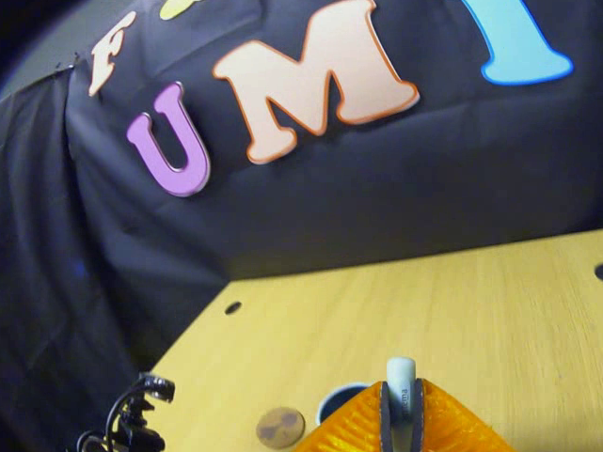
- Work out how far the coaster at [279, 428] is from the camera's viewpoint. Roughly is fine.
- 14 inches
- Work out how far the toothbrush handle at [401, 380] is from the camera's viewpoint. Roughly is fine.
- 5 inches
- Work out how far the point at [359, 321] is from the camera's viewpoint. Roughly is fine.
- 20 inches
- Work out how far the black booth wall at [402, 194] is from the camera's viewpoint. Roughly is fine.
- 22 inches
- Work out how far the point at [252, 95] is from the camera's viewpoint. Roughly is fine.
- 24 inches
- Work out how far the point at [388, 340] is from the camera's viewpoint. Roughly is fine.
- 17 inches
